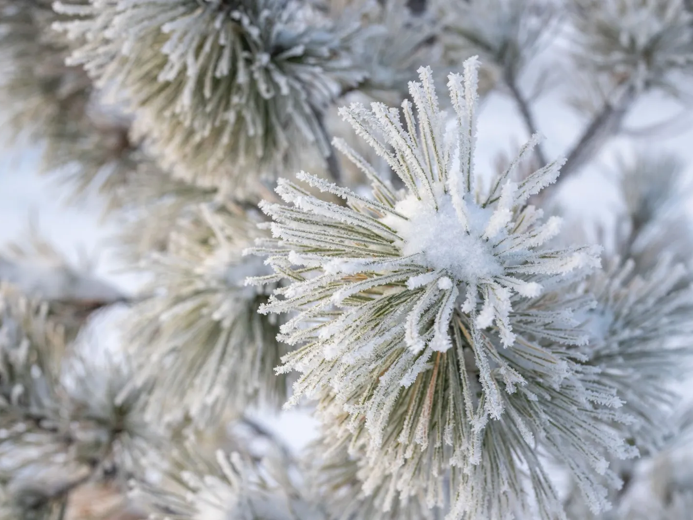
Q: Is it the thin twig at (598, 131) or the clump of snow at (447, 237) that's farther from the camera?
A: thin twig
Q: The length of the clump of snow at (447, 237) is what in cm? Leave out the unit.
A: 3.9
